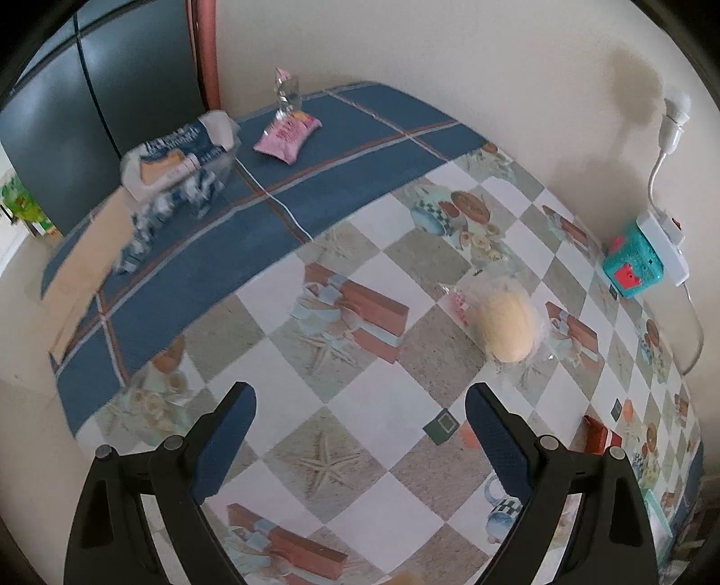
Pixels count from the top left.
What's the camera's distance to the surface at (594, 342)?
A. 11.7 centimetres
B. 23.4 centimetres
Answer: B
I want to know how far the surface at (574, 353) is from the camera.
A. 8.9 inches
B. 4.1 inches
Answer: A
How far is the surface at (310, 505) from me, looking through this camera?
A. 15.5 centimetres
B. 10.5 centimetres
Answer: A
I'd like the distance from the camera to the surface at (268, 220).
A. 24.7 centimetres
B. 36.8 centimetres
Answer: A
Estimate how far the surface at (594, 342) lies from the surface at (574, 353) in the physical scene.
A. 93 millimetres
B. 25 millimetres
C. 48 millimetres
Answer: C
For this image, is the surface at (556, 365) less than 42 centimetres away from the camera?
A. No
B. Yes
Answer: B
